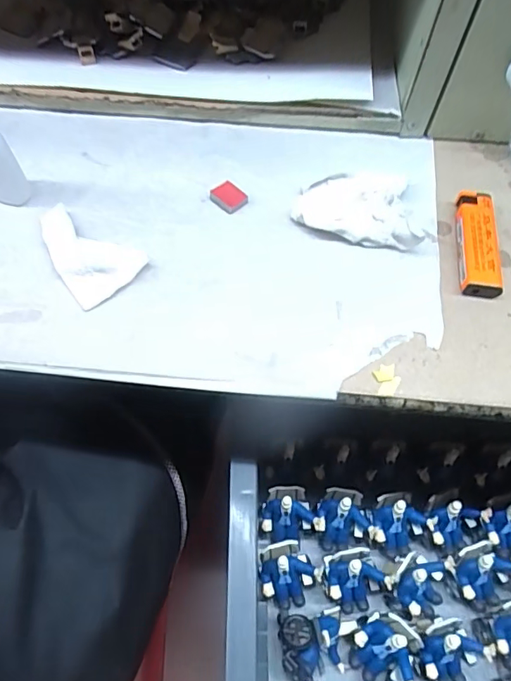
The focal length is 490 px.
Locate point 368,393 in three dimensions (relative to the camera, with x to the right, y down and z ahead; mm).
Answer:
(64, 30, 282)

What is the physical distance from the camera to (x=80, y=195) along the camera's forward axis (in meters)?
0.345

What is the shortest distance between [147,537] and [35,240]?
237mm

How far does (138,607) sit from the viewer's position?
14.45 inches

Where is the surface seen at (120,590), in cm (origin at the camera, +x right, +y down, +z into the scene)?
(-9.7, 18.0, 35.0)

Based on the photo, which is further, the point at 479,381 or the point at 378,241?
the point at 378,241

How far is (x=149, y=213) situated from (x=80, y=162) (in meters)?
0.077

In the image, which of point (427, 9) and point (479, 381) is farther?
point (427, 9)

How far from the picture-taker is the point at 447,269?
1.064 feet

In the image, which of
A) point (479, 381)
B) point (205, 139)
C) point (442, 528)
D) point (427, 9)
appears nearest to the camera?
point (479, 381)

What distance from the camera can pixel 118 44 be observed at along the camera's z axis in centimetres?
39.3

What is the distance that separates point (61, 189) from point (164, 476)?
9.52 inches

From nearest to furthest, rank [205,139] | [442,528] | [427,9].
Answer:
[427,9], [205,139], [442,528]

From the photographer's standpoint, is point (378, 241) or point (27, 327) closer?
point (27, 327)

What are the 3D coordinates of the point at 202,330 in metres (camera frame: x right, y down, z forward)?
(-0.033, -0.006, 0.299)

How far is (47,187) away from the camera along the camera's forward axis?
34.9 centimetres

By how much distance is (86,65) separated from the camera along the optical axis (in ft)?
1.293

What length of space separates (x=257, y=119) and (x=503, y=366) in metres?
0.254

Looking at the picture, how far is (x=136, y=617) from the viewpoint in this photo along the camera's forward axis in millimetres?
365

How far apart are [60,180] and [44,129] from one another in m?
0.060

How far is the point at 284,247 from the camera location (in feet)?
1.107

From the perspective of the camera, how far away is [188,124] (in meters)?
0.387

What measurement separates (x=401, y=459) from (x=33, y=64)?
48.6cm
